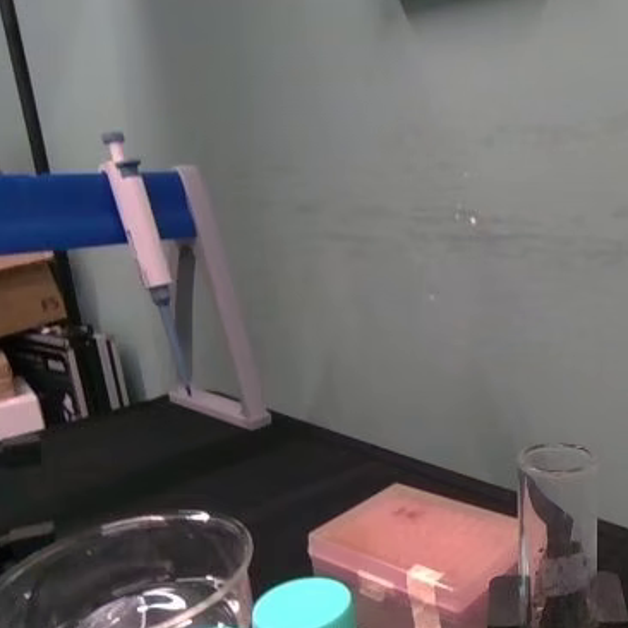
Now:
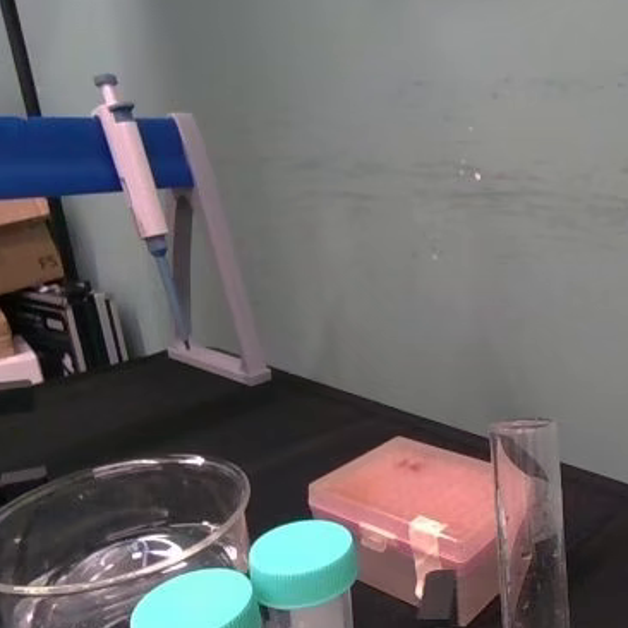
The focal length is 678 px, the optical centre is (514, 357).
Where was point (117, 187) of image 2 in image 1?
[122, 240]
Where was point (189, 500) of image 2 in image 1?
[194, 554]
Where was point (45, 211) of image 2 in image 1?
[49, 255]
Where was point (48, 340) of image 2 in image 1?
[49, 381]
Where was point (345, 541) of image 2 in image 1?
[345, 599]
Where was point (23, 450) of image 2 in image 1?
[26, 498]
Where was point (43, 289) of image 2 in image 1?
[45, 330]
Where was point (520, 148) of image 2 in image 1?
[514, 194]
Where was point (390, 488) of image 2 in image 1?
[388, 536]
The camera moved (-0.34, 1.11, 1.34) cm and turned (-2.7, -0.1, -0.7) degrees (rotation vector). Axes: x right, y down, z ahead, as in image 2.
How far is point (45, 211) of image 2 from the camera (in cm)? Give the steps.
Match in image 1: (49, 255)
Lens distortion: too large to triangulate
Depth ≈ 155.7 cm
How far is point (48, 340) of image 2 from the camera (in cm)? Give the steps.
Match in image 1: (49, 381)
Lens distortion: small
Without the rotation = (49, 381) rotated by (2.7, 0.1, 0.7) degrees = (51, 343)
Disparity in x = 51 - 48 = 3 px, too small to triangulate
Depth ≈ 157.2 cm
